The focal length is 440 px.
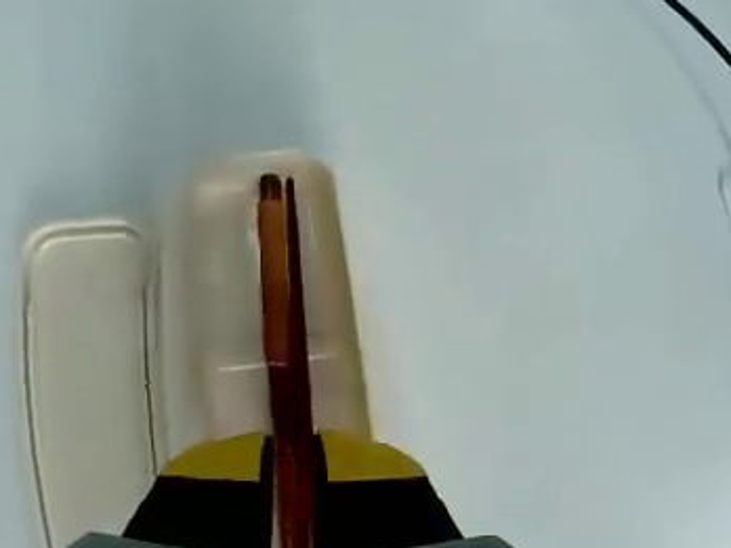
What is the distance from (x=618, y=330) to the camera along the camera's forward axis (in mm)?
171

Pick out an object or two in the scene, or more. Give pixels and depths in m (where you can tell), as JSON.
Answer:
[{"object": "pale lid", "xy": [87, 376], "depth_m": 0.132}, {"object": "brown chopstick", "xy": [278, 309]}, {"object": "beige case tray", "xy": [211, 271], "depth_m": 0.142}]

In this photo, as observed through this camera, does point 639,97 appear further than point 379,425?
Yes

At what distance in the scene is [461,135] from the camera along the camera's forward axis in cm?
17.1

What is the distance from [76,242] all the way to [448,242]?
138 millimetres

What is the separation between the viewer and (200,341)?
140mm

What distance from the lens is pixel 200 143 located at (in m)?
0.153

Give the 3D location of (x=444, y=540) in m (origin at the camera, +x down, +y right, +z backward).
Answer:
(0.048, 0.016, -0.070)

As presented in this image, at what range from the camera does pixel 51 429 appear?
12.6cm

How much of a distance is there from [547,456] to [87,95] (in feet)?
0.785

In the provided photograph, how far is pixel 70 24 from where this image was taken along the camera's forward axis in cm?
15.1

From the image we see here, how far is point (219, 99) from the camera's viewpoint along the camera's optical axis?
0.514ft

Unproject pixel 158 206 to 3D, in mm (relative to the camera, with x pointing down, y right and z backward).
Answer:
(-24, -74, -146)

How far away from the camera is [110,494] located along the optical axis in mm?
127

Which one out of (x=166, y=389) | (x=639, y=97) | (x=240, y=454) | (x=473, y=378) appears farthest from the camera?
(x=639, y=97)

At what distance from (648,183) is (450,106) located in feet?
0.365

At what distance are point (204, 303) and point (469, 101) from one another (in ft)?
0.434

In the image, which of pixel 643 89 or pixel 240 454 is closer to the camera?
pixel 240 454
